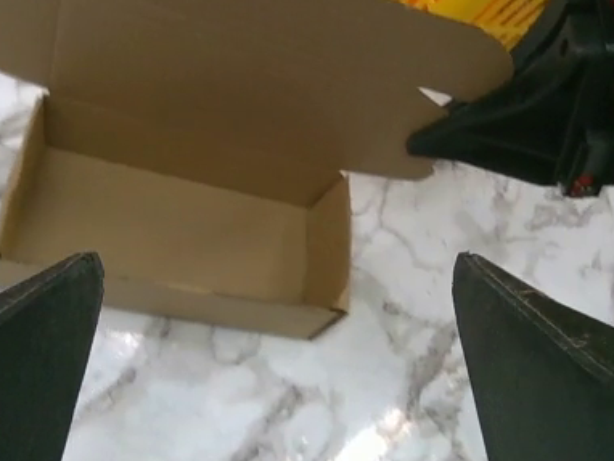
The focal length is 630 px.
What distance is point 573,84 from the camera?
0.862 feet

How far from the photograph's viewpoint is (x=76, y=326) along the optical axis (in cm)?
13.5

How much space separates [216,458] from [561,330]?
283 mm

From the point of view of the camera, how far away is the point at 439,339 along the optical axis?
426 mm

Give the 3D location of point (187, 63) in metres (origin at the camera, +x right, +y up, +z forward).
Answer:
(-0.057, 0.079, 0.293)

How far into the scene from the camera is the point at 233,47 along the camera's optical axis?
282 mm

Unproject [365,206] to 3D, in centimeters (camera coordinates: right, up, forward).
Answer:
(4.1, 1.7, 44.2)

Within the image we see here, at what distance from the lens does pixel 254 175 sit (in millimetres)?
385

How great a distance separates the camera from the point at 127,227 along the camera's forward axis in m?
0.366

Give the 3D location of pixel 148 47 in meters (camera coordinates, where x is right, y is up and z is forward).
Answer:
(-0.073, 0.084, 0.284)

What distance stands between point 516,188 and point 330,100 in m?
0.250

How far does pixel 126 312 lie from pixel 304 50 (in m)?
0.176

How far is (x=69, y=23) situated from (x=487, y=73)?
193mm

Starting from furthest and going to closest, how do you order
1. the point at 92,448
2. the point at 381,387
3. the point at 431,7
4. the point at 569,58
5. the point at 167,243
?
the point at 431,7, the point at 381,387, the point at 167,243, the point at 92,448, the point at 569,58

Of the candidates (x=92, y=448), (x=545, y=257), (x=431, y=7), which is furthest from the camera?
(x=545, y=257)

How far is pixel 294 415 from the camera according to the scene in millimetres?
369

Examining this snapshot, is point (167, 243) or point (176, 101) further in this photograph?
point (167, 243)

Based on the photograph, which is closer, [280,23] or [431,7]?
[280,23]

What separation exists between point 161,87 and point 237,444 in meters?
0.195

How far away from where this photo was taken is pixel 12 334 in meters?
0.106

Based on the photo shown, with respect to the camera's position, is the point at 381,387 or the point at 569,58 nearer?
the point at 569,58

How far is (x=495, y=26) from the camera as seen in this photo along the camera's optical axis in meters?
0.460

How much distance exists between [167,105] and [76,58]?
0.168 feet
